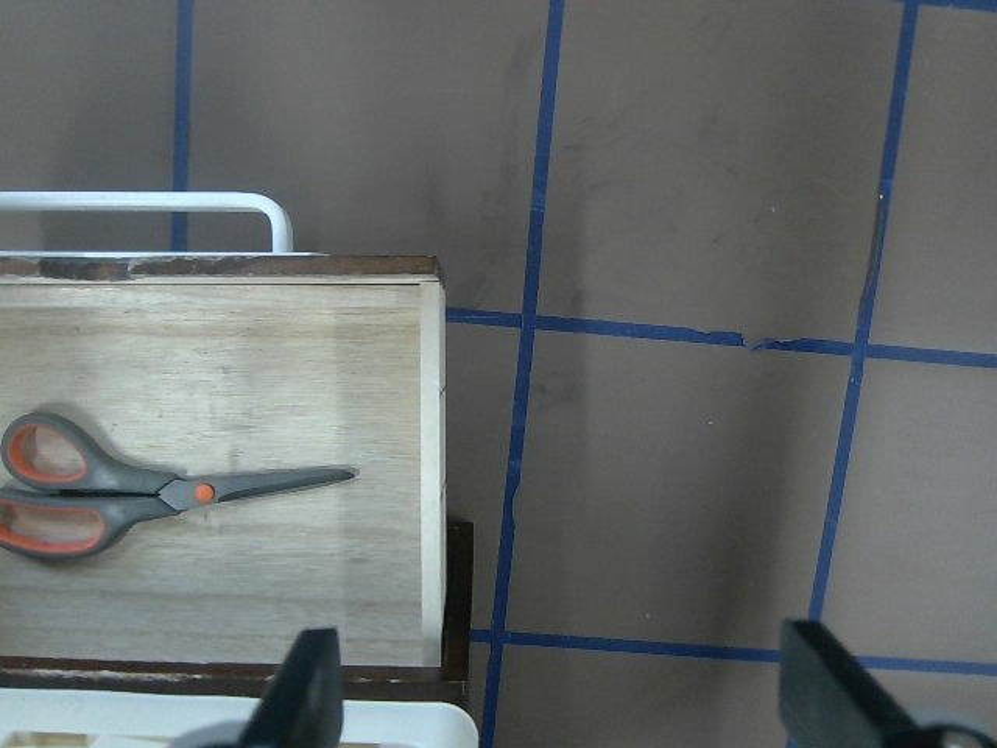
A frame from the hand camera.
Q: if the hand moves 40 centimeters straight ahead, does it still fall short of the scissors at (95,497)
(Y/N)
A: N
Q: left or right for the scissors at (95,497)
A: Left
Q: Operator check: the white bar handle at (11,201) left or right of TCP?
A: Left
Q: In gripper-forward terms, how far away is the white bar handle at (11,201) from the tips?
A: 0.213 meters
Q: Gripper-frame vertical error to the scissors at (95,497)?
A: Down: 0.030 meters
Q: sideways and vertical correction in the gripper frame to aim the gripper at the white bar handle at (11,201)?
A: Left: 0.259 meters, then up: 0.126 meters
